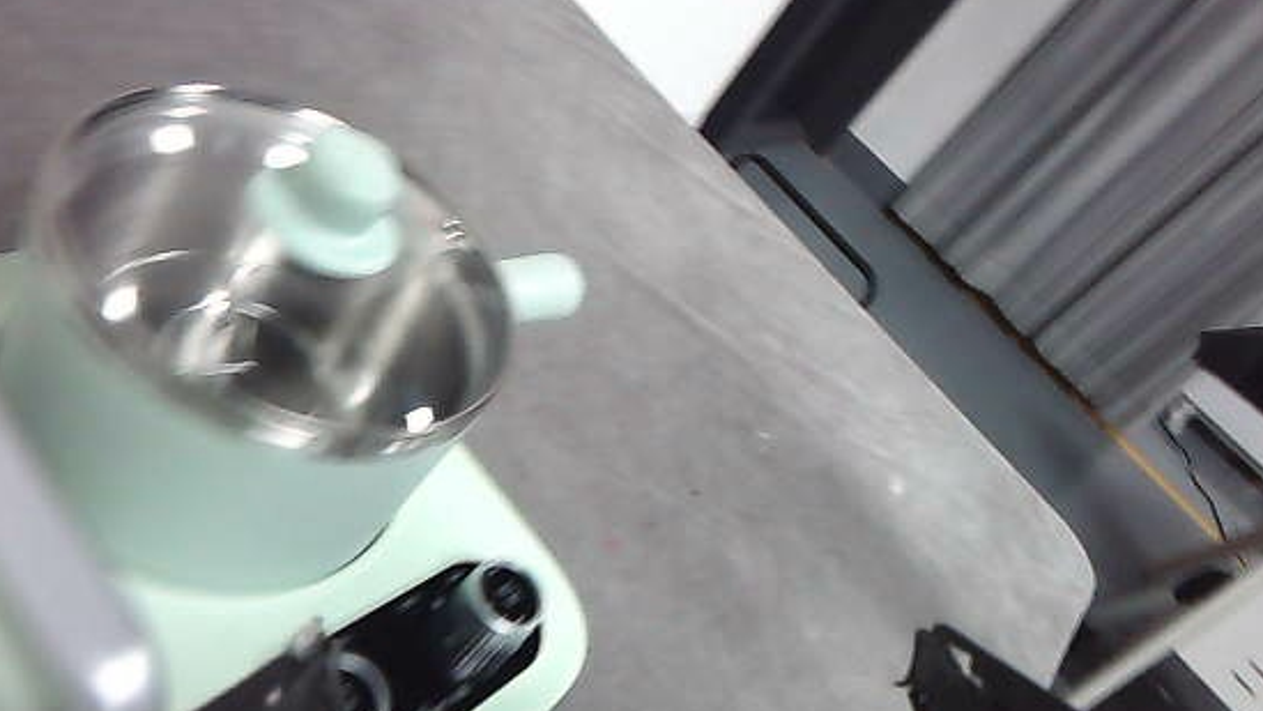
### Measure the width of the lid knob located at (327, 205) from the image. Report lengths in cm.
4.5 centimeters.

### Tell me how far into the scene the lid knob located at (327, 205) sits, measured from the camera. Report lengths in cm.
32.7 centimeters.

